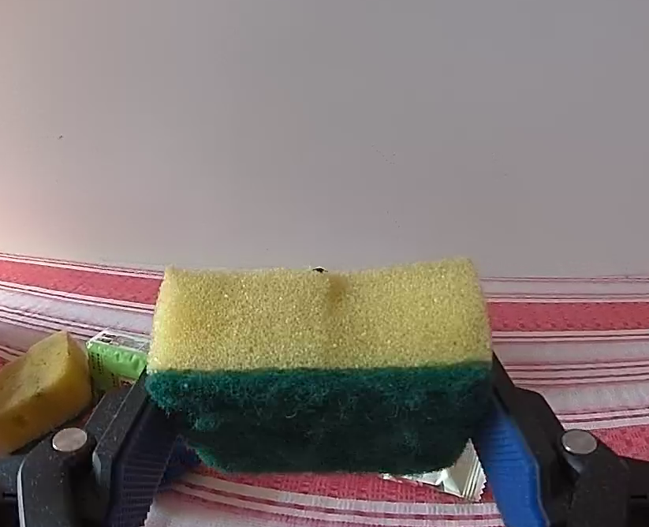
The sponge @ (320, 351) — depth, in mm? 95
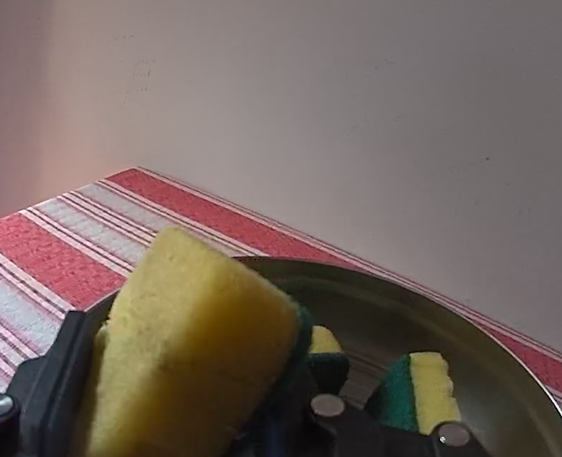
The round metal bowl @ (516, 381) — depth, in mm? 211
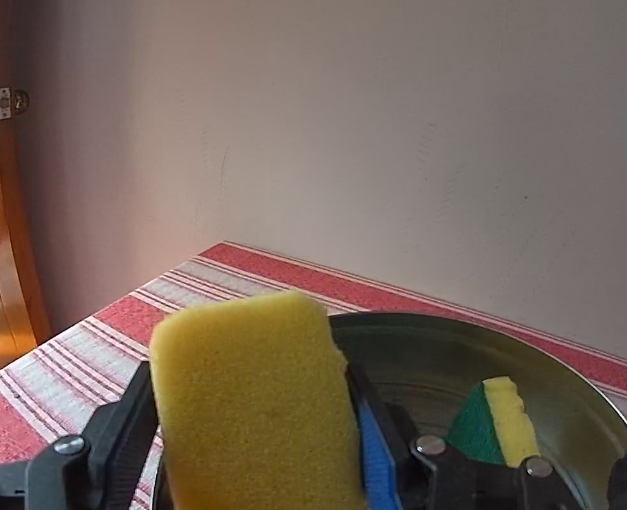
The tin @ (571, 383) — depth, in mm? 207
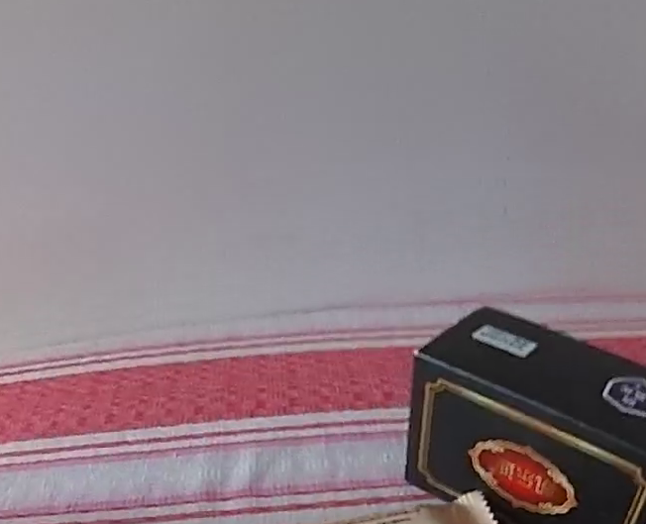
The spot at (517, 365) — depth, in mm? 187
